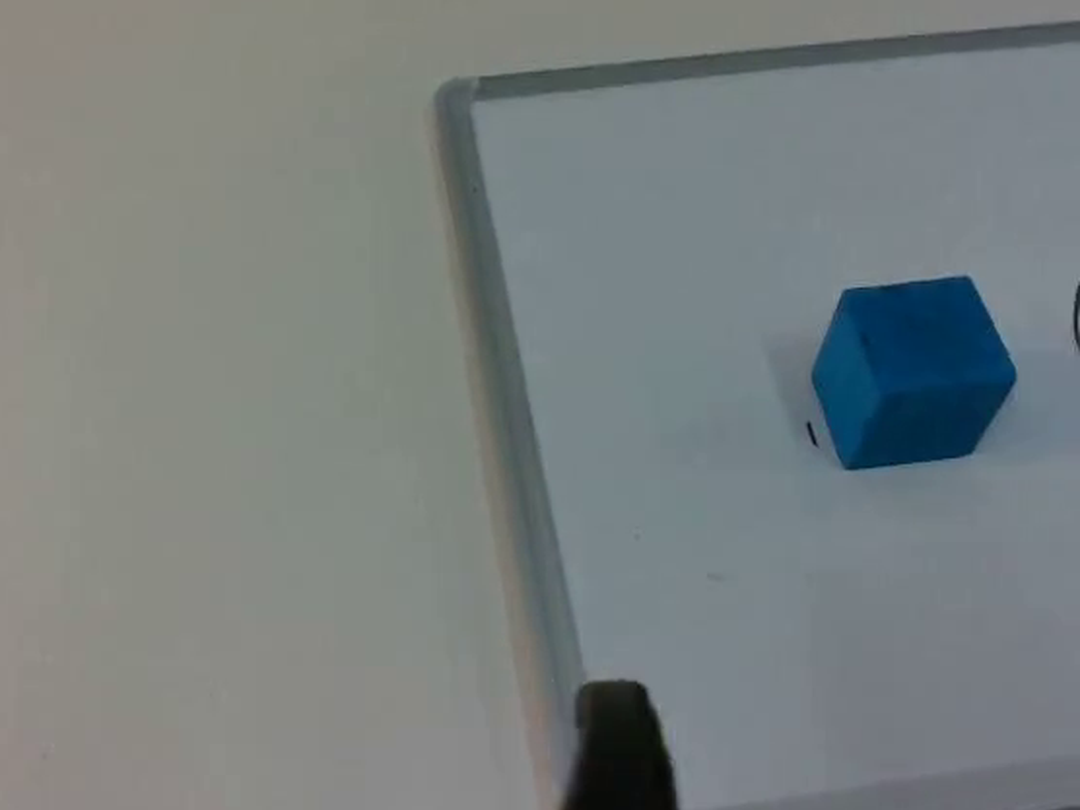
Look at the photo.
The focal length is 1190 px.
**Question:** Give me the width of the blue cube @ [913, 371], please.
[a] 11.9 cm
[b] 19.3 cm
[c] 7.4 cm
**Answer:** c

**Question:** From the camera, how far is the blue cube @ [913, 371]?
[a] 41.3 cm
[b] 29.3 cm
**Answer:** a

